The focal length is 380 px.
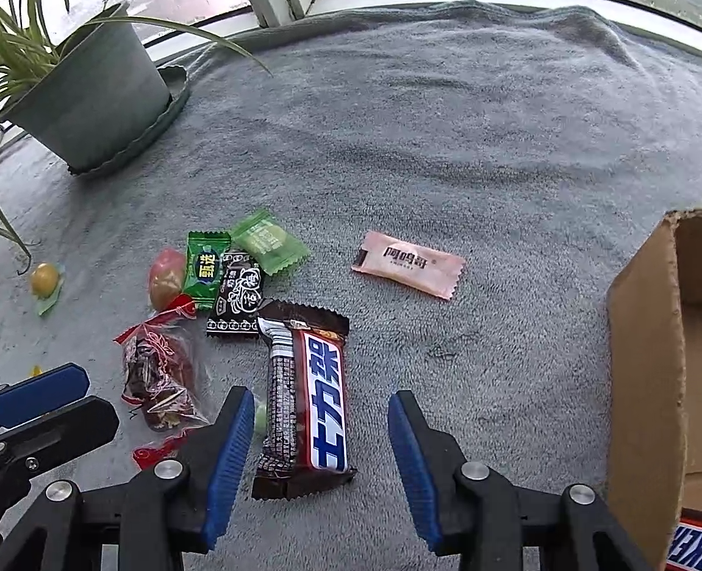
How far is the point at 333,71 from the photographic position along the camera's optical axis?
261 millimetres

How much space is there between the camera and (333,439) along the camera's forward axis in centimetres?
13.1

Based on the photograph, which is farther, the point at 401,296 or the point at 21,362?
the point at 21,362

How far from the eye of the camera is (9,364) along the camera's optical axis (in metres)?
0.214

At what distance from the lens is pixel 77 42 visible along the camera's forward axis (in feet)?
0.640

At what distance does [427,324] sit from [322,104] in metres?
0.174

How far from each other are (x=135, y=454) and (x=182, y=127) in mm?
255

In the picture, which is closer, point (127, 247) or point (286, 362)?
point (286, 362)

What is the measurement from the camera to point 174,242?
8.52 inches

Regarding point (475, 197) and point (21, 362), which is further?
point (21, 362)

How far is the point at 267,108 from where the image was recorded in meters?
0.256

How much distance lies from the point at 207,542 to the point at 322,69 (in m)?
0.305

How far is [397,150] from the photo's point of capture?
20.5cm

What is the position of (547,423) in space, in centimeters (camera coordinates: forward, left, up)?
(13.0, -8.1, -5.4)

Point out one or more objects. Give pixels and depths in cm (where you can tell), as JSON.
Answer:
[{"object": "grey cloth", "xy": [438, 132], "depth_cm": 20.8}, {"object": "chocolate bar", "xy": [310, 406], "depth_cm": 13.3}, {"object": "cardboard box", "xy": [645, 345]}]

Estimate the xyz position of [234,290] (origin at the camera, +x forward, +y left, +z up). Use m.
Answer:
(0.180, 0.057, -0.002)

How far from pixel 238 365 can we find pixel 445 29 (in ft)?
1.007

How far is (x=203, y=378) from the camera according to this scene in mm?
171
